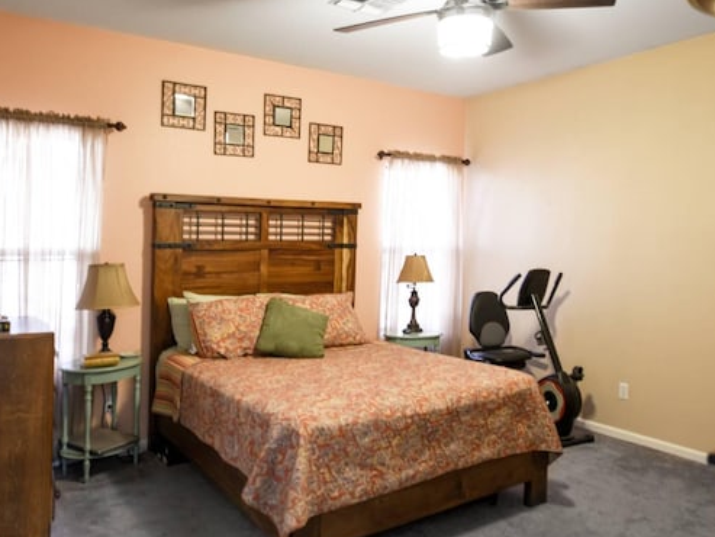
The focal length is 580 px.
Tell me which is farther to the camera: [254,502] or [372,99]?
[372,99]

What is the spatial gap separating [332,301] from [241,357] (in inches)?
33.8

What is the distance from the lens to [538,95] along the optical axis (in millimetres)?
4776

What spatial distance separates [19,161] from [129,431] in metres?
1.84

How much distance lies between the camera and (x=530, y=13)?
10.9 feet

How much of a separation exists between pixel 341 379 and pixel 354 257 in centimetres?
189

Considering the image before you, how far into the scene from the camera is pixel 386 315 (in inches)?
198

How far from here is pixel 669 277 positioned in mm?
3930

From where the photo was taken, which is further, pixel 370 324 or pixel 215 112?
pixel 370 324

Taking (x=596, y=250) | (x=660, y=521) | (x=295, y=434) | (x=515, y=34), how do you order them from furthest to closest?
(x=596, y=250)
(x=515, y=34)
(x=660, y=521)
(x=295, y=434)

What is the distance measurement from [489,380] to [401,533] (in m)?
0.87

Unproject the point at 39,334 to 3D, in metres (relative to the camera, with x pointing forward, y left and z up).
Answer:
(2.56, 1.41, -0.29)

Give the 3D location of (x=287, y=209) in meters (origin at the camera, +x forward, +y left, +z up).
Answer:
(4.44, 0.54, 0.45)

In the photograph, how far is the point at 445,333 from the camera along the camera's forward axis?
5.38 metres

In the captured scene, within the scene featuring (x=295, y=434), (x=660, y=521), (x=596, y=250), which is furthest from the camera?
(x=596, y=250)

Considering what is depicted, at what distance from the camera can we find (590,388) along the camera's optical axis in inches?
174

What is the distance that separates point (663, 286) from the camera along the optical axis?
3964 mm

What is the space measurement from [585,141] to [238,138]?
8.67 ft

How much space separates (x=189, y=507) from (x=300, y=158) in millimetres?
2638

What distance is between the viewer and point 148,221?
3.90 metres

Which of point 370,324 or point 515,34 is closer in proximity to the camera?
point 515,34

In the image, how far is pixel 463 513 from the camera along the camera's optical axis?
3.05m

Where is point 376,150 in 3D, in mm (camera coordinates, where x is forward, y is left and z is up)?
(4967, -162, 1020)
